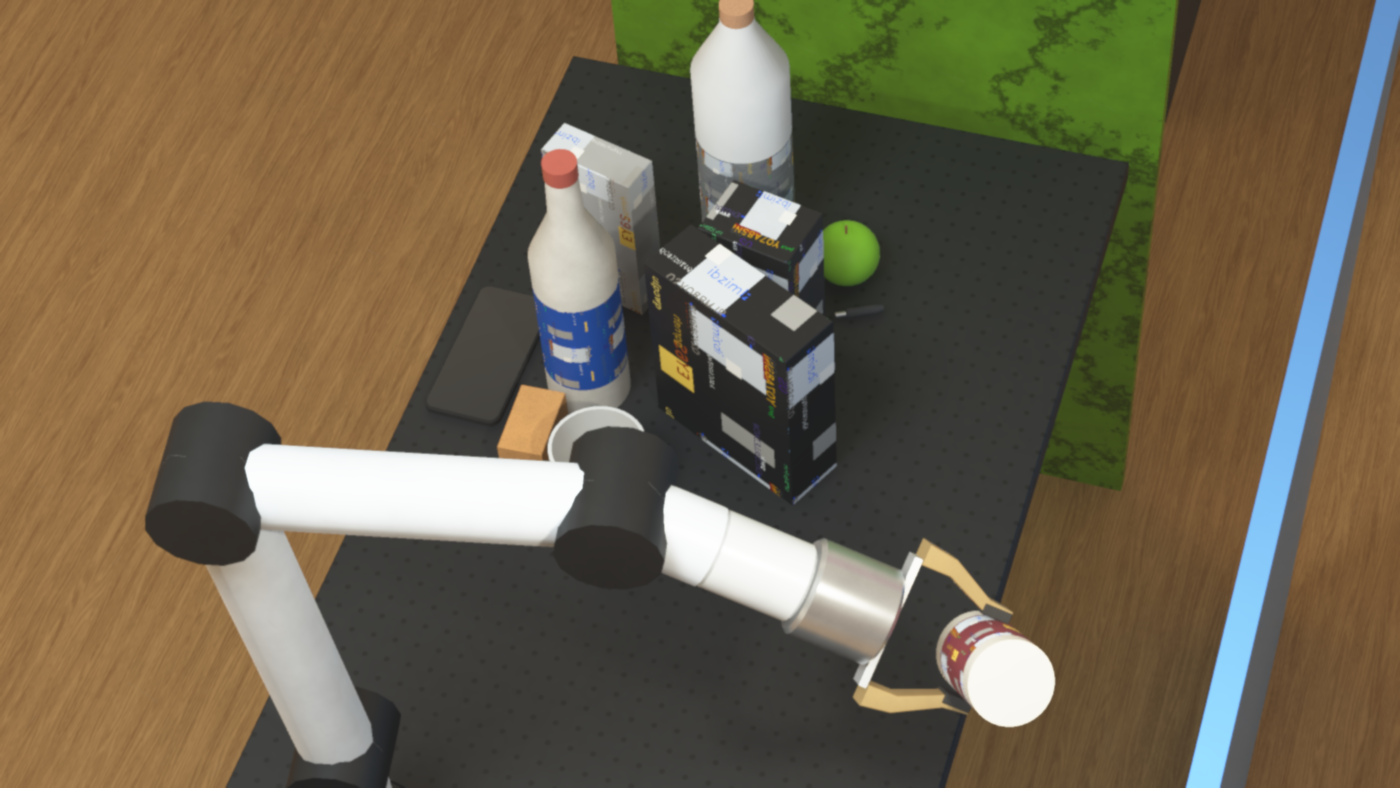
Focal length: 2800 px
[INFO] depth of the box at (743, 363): 2.4 m
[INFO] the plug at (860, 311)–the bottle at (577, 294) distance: 0.3 m
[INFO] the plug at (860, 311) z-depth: 2.6 m
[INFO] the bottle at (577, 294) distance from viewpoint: 2.4 m
